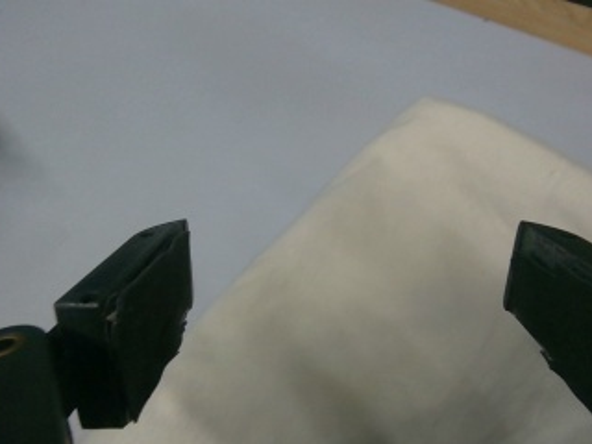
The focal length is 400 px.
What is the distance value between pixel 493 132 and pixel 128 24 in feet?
0.971

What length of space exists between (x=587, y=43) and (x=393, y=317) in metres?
0.277

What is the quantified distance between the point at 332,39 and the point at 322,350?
22.3 centimetres

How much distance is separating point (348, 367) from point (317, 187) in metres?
0.092

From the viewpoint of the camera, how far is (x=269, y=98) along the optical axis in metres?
0.256

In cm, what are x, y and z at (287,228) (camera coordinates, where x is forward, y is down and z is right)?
(19.6, 0.3, -0.4)

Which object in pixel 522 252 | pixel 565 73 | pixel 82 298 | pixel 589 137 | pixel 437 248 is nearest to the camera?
pixel 82 298

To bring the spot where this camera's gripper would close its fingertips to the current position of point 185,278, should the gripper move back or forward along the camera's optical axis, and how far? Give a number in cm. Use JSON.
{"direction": "back", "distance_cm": 2.0}

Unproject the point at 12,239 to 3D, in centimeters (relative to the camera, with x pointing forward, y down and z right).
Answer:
(21.2, 0.9, -14.7)

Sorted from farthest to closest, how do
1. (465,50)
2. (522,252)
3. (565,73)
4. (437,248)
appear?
(465,50), (565,73), (437,248), (522,252)

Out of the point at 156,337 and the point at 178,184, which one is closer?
the point at 156,337

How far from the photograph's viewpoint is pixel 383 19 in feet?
0.976

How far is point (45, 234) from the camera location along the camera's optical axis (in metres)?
0.212

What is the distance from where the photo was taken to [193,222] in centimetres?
20.5

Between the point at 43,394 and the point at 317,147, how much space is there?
0.191 metres

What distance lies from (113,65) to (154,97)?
0.198ft

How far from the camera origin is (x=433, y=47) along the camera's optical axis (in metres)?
0.270

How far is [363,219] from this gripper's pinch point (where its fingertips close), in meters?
0.085

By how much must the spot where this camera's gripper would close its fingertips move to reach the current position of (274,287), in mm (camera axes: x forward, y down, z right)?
(67, 23, -22)

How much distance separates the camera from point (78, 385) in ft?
0.216

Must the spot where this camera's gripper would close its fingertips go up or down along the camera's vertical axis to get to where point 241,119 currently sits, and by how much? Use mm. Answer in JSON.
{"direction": "up", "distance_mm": 69}

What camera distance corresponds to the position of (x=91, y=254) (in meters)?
0.201

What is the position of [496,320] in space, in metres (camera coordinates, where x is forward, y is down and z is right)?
(0.158, 0.040, 0.080)

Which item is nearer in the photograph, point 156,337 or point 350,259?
point 156,337

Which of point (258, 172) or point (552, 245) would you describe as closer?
point (552, 245)

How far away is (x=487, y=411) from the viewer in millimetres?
141

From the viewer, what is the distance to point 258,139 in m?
0.236
